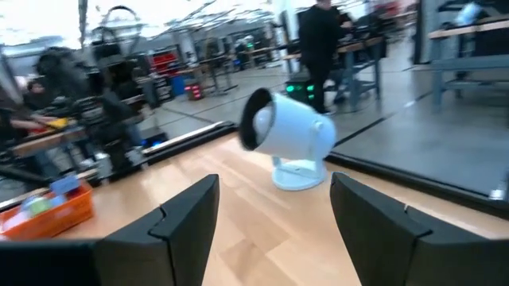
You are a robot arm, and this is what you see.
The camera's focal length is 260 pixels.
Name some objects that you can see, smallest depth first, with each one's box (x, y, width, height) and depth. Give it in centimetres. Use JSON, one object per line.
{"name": "wooden workbench", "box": [58, 134, 451, 152], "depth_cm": 37.5}
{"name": "white spotlight lamp", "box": [239, 88, 97, 103], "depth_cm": 42.3}
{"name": "green block", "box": [29, 198, 22, 19], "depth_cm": 48.1}
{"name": "orange plastic bin", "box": [0, 181, 94, 60], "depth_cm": 50.3}
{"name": "blue block", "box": [50, 195, 17, 12], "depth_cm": 51.8}
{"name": "blue block", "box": [49, 176, 31, 19], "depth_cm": 53.9}
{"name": "wooden workbench", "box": [12, 128, 75, 29], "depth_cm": 160.2}
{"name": "wooden workbench", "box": [428, 15, 81, 24], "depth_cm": 222.9}
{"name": "wooden workbench", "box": [282, 37, 101, 23], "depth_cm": 323.7}
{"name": "wooden workbench", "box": [177, 64, 31, 12], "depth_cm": 553.1}

